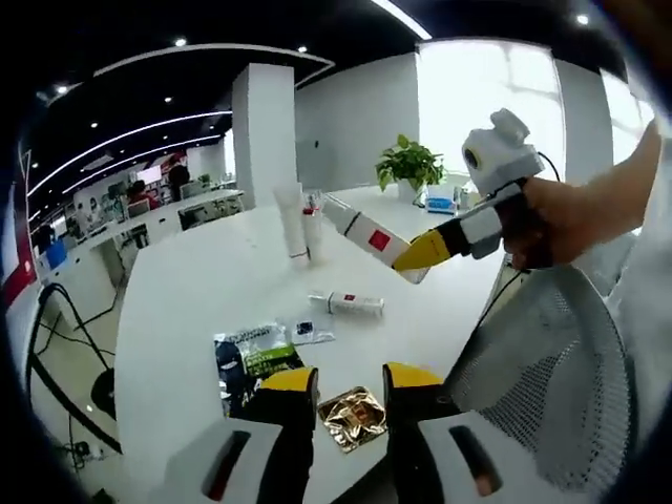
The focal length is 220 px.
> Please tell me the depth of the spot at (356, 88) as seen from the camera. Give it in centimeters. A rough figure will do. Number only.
241
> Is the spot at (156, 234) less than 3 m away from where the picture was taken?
Yes
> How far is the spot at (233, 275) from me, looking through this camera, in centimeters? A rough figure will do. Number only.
46
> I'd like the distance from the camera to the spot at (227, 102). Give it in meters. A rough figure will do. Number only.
3.19
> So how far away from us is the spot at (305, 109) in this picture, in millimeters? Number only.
3089
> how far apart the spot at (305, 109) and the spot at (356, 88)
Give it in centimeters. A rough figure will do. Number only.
111
